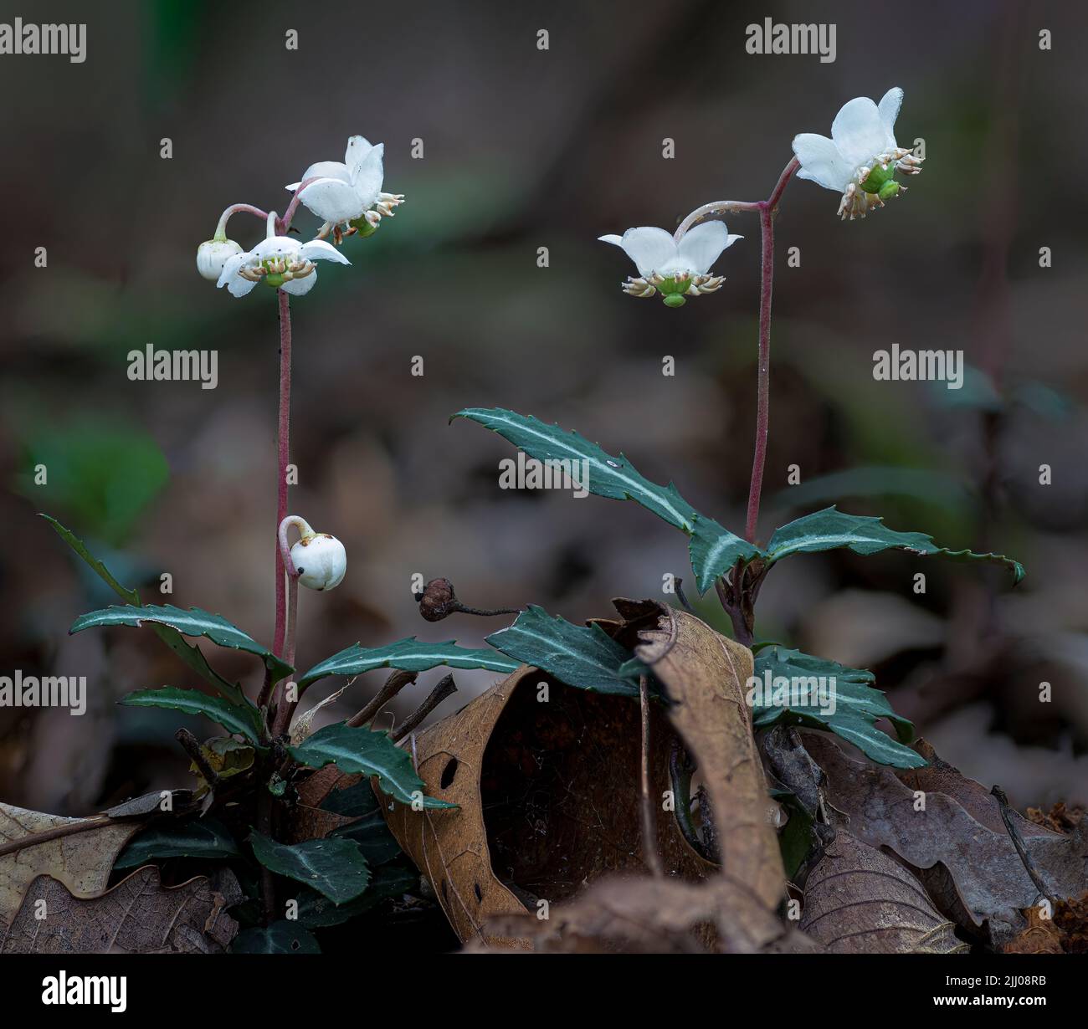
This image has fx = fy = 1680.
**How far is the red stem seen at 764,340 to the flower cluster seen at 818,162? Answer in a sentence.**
The distance of the red stem seen at 764,340 from the flower cluster seen at 818,162 is about 2.6 centimeters.

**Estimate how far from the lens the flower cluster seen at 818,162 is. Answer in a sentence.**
Along the camera's viewing axis, the flower cluster seen at 818,162 is 22.4 centimeters out.

